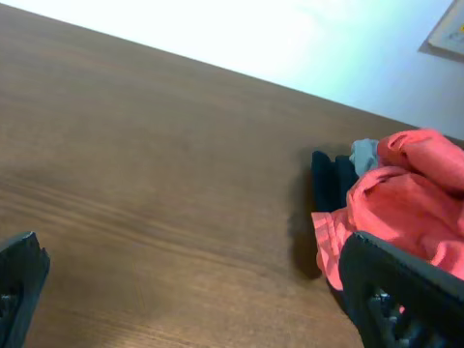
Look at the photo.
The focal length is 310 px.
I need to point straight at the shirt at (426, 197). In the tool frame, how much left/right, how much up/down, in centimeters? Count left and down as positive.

-19.4, 5.4

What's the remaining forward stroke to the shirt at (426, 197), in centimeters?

15.5

